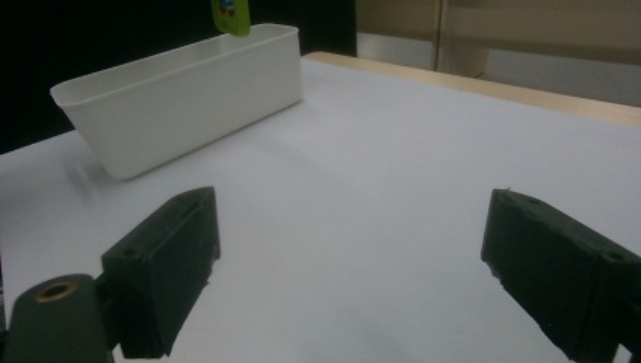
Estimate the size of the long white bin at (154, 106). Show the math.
True span ≈ 25.7 cm
Edge pixels: (80, 134), (299, 69)
Apparent span = √((299 - 80)² + (134 - 69)²) = 228 px
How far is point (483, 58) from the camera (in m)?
2.12
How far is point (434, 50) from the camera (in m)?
1.76
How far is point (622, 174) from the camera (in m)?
0.27
